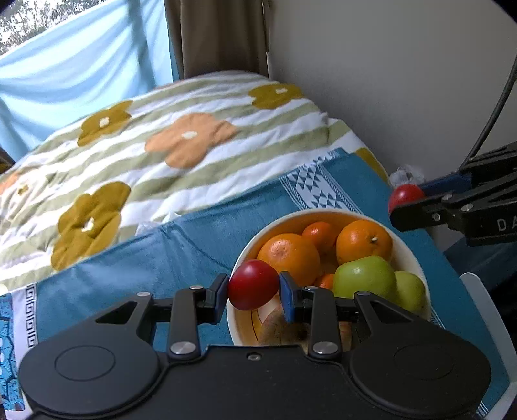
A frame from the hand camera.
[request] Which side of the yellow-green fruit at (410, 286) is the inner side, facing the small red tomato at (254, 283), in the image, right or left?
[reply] Left.
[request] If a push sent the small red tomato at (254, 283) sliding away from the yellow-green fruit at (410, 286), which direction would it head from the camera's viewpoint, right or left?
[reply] Left.
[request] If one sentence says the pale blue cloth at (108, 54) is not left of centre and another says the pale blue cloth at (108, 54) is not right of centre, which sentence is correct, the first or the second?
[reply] The second.
